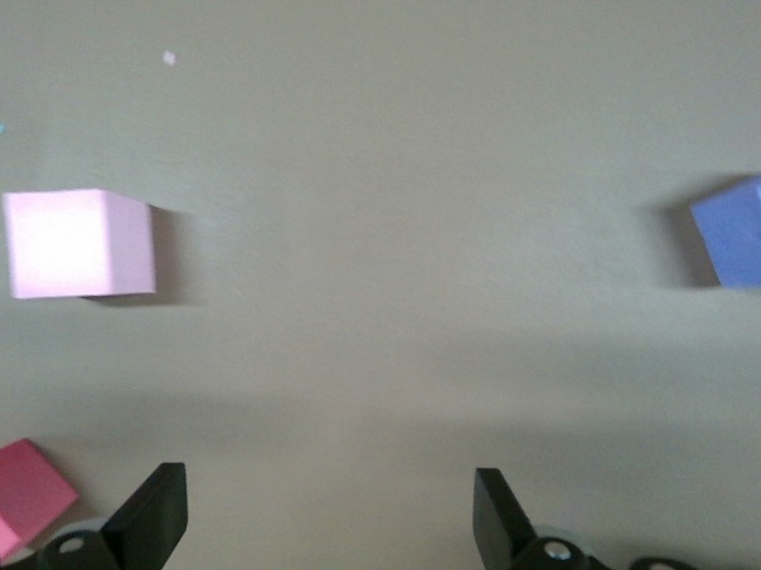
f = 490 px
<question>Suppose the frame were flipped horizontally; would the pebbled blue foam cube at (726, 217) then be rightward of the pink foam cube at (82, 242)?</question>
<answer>no</answer>
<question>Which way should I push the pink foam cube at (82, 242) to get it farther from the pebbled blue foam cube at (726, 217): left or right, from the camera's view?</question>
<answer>left</answer>
